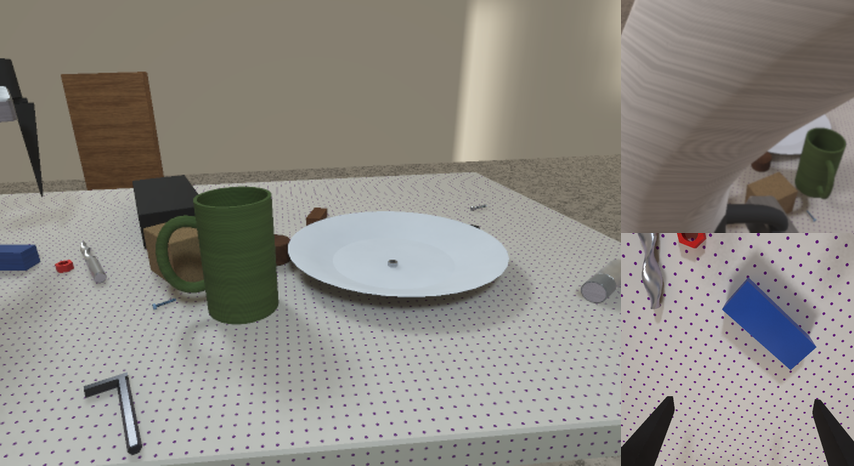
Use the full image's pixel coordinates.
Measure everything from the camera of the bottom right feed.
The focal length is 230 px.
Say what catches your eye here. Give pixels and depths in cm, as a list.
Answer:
- block [768,324]: 15.1 cm
- nut [682,235]: 14.9 cm

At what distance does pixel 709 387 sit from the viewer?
19.9 cm

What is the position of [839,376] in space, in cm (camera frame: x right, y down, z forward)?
(8.4, 2.2, 18.7)

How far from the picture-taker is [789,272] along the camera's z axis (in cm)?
15.9

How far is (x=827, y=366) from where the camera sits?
18.4 cm

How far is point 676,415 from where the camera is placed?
21.3cm

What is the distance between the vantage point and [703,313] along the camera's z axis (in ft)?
0.57

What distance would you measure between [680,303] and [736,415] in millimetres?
107

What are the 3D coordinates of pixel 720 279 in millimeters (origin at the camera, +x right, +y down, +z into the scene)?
(-12, -49, 164)

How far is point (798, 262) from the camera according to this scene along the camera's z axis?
0.16 metres

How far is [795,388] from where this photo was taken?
0.637 feet

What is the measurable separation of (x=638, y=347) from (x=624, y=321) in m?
0.02

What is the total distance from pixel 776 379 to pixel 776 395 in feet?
0.05

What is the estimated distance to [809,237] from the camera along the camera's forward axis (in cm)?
14.9
